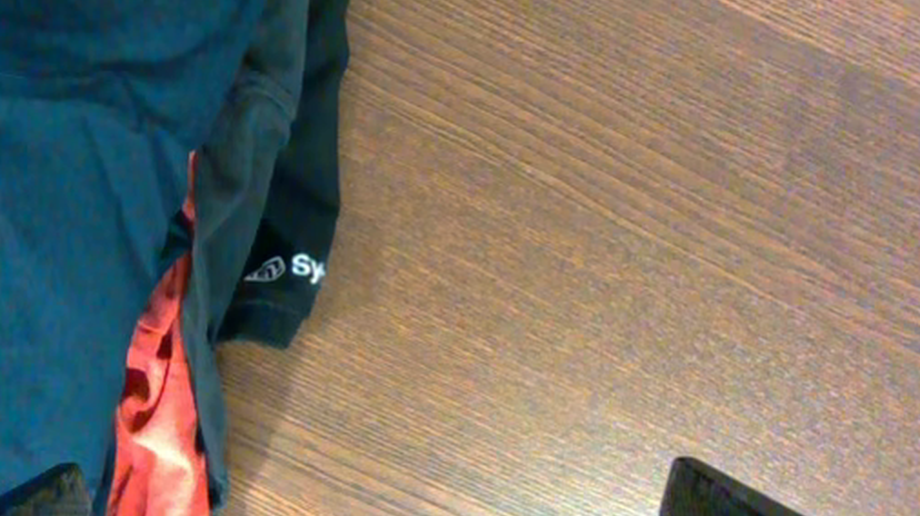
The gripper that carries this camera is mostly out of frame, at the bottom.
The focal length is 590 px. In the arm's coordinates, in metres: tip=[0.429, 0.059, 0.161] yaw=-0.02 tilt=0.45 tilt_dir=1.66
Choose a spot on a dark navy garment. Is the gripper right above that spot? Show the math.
Dark navy garment: at (13, 80)
Spot straight below the gripper: (398, 358)
Gap right in the image ≈ -0.130 m
Gap up in the image ≈ 0.101 m
Image right, in the arm's axes = (cos(yaw), sin(yaw)) = (cos(-0.02), sin(-0.02)) = (1.000, -0.020)
Image up, in the arm's axes = (-sin(yaw), cos(yaw)) = (0.020, 1.000)
Move = gap right × image right + gap up × image up = -0.130 × (1.000, -0.020) + 0.101 × (0.020, 1.000) = (-0.128, 0.104) m
New position = tip + move = (0.429, 0.059) + (-0.128, 0.104) = (0.301, 0.163) m
Distance to move = √((-0.128)² + 0.104²) = 0.165 m
Lined up (within 0.02 m)? 0.165 ≥ 0.02, so no
